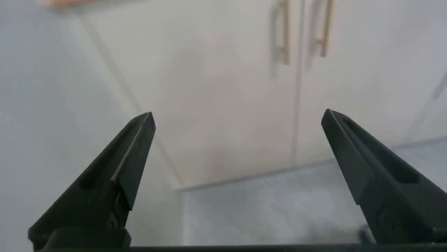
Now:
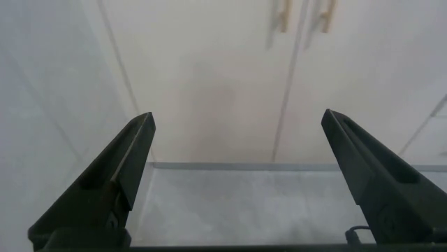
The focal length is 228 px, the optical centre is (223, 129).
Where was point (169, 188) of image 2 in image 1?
[203, 209]
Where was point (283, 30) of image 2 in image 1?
[286, 62]
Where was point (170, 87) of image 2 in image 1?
[190, 129]
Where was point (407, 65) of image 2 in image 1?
[403, 61]
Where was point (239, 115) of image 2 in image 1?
[257, 136]
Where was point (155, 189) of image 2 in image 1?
[190, 212]
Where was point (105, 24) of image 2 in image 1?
[123, 94]
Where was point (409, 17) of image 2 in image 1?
[398, 23]
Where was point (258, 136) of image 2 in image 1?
[276, 149]
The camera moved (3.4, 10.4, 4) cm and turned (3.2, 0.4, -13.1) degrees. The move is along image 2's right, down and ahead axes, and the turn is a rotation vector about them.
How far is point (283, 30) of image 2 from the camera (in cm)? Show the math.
Match in image 1: (286, 62)
Lens distortion: small
Without the rotation = (286, 62) rotated by (-3.2, -0.4, 13.1) degrees = (295, 91)
Disparity in y = 91 - 30 = 61 px
Pixels from centre = 91 - 129 = -38 px
Depth = (focal length · move down - pixels from centre · move ahead) / disparity = (228 · 10.4 - (-38) · 4) / 61 = (2371.2 - (-152)) / 61 = 2523.2 / 61 = 41.4 cm
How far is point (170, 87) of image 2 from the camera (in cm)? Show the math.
Match in image 1: (190, 129)
Lens distortion: small
Without the rotation = (190, 129) rotated by (-3.2, -0.4, 13.1) degrees = (188, 134)
Disparity in y = 134 - 87 = 47 px
Pixels from centre = 134 - 129 = 5 px
Depth = (focal length · move down - pixels from centre · move ahead) / disparity = (228 · 10.4 - 5 · 4) / 47 = (2371.2 - 20) / 47 = 2351.2 / 47 = 50.0 cm
